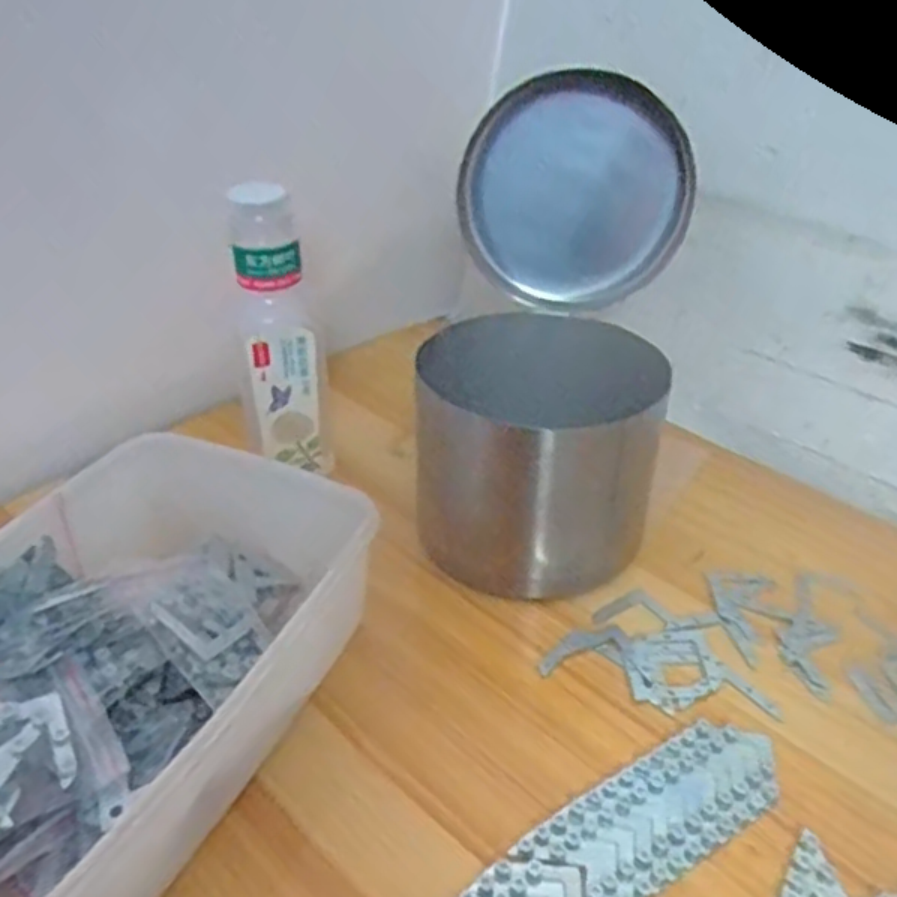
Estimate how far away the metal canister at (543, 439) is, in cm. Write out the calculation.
Opposite edges: (543, 314), (543, 600)
True size ~ 18.0 cm
Apparent size = 600 - 314 = 286 px
Focal length ~ 850 px
Distance = focal length * true size / apparent size = 850 * 18.0 / 286 = 53.5 cm
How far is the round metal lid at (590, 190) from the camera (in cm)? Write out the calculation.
Opposite edges: (576, 68), (576, 314)
True size ~ 15.7 cm
Apparent size = 314 - 68 = 246 px
Distance = focal length * true size / apparent size = 850 * 15.7 / 246 = 54.2 cm
